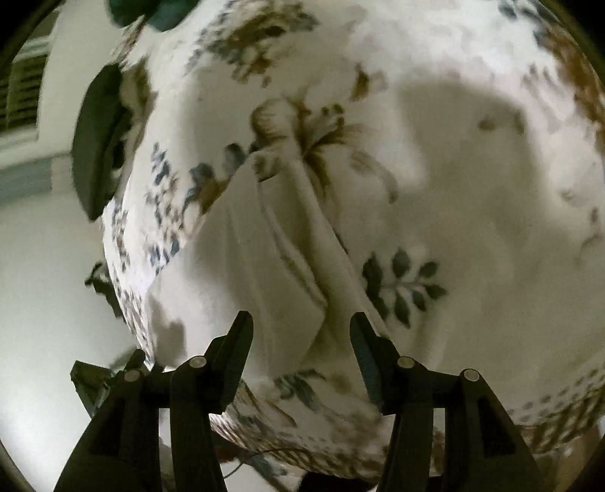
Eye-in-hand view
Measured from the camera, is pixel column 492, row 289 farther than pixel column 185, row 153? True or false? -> False.
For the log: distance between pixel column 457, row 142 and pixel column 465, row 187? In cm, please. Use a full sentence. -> Measured point to point, pixel column 457, row 142 and pixel column 465, row 187 are 2.8 cm apart.
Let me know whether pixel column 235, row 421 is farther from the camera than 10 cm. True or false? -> True.
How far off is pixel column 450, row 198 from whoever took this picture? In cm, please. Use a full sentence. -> Measured from the camera, pixel column 450, row 198 is 11.5 cm away.
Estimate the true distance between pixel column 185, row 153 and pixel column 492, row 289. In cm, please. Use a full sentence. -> The 3D distance between pixel column 185, row 153 and pixel column 492, row 289 comes to 33.9 cm.
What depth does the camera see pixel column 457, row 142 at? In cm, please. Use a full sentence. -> In this image, the depth of pixel column 457, row 142 is roughly 10.3 cm.
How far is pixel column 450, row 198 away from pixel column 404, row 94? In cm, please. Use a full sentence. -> The 3D distance between pixel column 450, row 198 and pixel column 404, row 94 comes to 7.5 cm.
